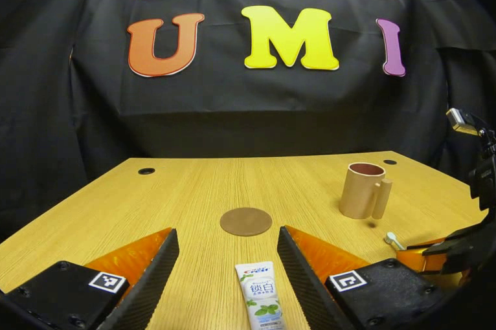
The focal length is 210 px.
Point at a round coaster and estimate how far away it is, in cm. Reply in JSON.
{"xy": [245, 221], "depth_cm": 33.2}
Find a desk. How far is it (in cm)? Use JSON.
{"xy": [201, 187], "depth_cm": 47.2}
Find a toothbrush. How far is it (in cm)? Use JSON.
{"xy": [393, 241], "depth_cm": 21.6}
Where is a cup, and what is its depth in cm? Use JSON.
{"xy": [364, 190], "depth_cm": 28.8}
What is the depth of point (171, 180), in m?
0.512
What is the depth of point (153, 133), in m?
0.665
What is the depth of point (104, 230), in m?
0.279
